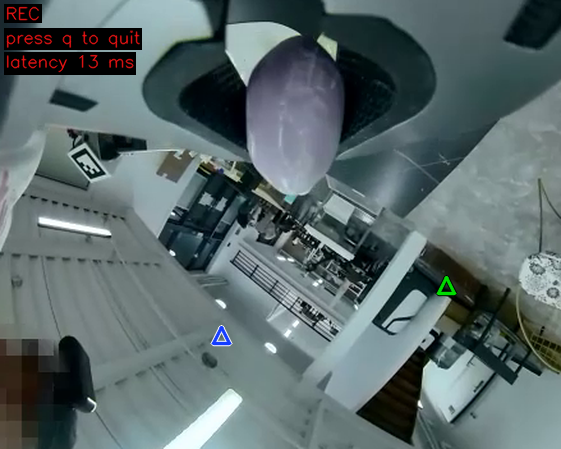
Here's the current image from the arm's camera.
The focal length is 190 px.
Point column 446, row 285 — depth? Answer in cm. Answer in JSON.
{"answer_cm": 191}
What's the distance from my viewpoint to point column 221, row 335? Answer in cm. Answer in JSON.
{"answer_cm": 256}
